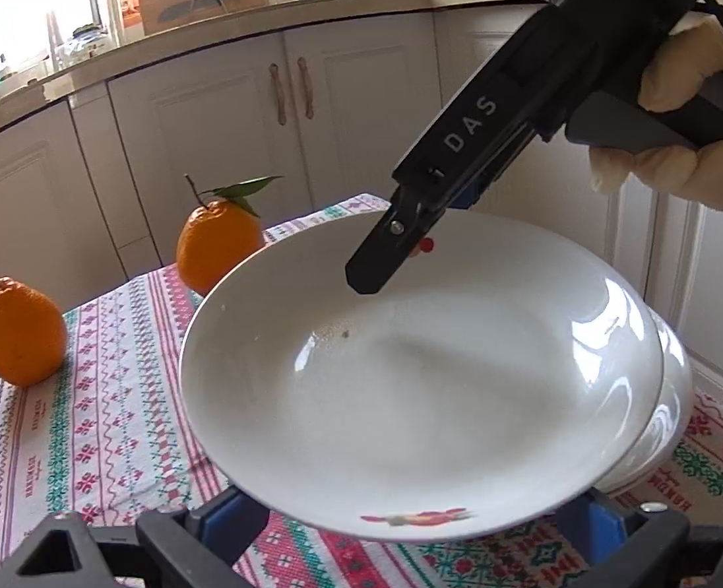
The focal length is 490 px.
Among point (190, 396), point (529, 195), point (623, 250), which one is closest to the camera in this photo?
point (190, 396)

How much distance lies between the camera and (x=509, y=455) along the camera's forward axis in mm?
145

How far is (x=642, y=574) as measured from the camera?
0.059m

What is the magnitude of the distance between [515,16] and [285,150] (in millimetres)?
572

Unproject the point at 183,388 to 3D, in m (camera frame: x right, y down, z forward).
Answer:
(-0.057, 0.028, 0.148)

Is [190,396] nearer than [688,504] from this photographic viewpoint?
Yes

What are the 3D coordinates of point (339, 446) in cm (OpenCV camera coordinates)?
(-0.8, 5.1, 15.9)

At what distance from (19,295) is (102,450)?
0.531 ft

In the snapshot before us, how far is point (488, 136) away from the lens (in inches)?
5.72

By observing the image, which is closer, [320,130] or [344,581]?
[344,581]

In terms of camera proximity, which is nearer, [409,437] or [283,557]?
[409,437]

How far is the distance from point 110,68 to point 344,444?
3.139ft

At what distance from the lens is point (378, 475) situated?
0.148 metres

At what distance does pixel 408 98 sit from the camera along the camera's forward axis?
1.144 m

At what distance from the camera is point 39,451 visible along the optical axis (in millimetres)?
284

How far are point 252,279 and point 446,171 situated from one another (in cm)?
9.7

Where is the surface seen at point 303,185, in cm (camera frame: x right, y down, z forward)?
(-13.8, -25.7, 113.6)

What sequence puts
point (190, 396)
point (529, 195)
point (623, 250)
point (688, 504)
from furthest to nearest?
point (529, 195)
point (623, 250)
point (688, 504)
point (190, 396)

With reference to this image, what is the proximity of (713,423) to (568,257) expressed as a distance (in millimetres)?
135

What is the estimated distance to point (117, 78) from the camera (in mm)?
846

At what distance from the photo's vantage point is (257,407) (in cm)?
16.5

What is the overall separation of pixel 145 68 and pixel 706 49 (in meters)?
0.996

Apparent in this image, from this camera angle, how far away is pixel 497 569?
6.83 inches
